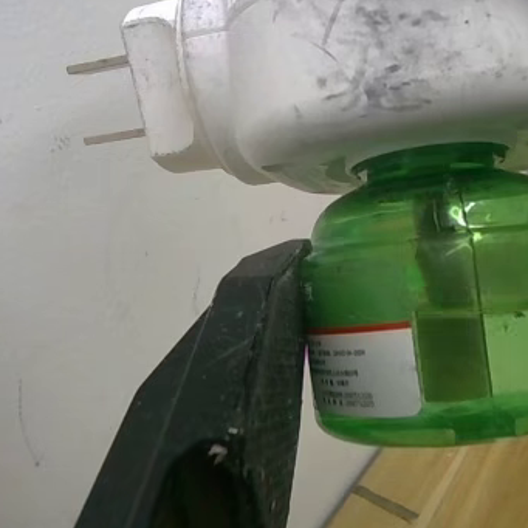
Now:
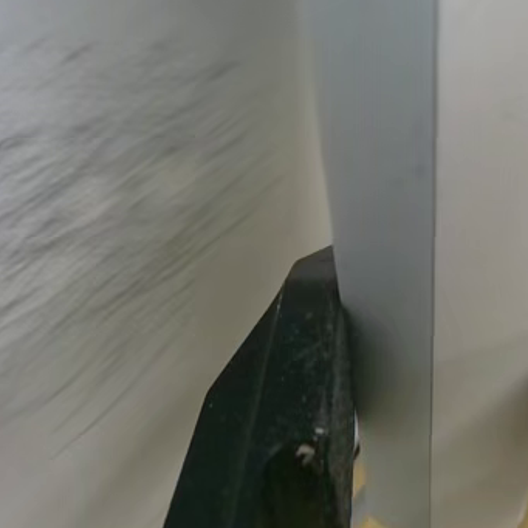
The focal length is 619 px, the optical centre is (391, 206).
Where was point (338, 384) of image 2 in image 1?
on the gripper
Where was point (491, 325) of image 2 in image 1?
out of view
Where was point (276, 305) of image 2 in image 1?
on the gripper
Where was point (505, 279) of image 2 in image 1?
out of view
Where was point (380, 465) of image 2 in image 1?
out of view
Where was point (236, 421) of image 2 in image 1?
on the gripper
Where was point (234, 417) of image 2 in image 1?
on the gripper
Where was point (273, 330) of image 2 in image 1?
on the gripper
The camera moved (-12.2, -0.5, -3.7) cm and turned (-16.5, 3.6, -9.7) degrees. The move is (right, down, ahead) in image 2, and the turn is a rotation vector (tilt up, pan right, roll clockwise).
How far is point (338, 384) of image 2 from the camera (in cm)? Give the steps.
Match in image 1: it moves with the camera, so can't triangulate
Estimated depth ≈ 6.6 cm
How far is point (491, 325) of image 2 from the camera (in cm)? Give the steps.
Match in image 1: out of view, so can't triangulate
Estimated depth ≈ 6.9 cm
